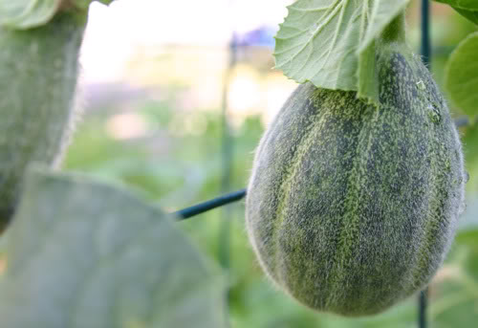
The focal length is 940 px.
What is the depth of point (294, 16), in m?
0.376
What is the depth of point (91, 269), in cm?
24.8
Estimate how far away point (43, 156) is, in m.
0.443
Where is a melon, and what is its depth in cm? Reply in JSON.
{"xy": [357, 190], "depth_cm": 35.4}
